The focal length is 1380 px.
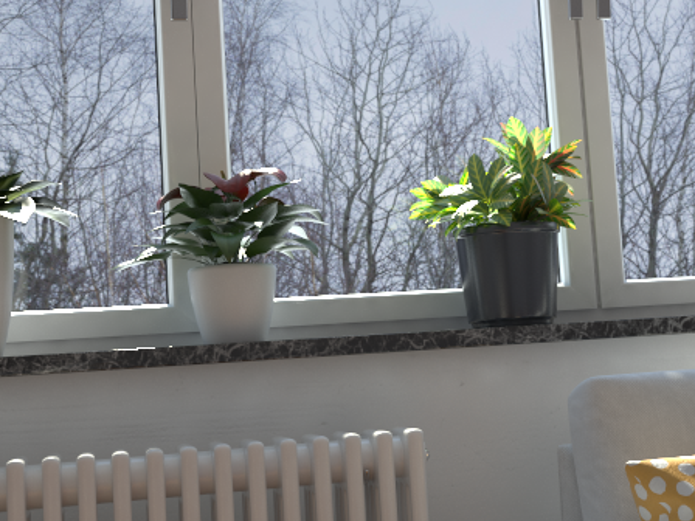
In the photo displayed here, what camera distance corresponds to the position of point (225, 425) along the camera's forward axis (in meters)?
2.30

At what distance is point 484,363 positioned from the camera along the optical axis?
2387 mm

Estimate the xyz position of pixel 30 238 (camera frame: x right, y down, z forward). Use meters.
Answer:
(-0.57, -0.04, 2.53)

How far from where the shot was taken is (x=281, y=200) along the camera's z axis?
2.47 meters

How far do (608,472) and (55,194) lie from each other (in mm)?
1132

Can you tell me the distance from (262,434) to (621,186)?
92 cm

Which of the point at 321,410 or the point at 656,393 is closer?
the point at 656,393

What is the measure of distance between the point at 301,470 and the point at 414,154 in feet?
2.54

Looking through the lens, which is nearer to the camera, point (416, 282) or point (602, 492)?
point (602, 492)

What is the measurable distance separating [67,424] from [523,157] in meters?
0.91

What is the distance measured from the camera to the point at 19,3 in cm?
257

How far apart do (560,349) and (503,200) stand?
0.94ft

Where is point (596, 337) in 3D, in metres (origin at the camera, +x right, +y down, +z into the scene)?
(0.44, 0.13, 2.39)

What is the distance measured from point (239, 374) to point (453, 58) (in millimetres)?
801

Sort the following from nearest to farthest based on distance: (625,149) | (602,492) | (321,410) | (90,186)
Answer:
1. (602,492)
2. (321,410)
3. (90,186)
4. (625,149)

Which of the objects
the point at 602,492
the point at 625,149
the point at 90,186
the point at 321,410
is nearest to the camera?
the point at 602,492

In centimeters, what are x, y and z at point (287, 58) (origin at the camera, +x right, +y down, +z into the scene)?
(-11, -39, 264)

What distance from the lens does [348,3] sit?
8.76ft

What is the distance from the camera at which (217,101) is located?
2570 mm

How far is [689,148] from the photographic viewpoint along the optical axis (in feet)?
9.06

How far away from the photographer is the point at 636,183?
2737 millimetres

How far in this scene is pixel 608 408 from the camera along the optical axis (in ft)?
6.83

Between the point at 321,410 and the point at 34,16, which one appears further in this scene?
the point at 34,16
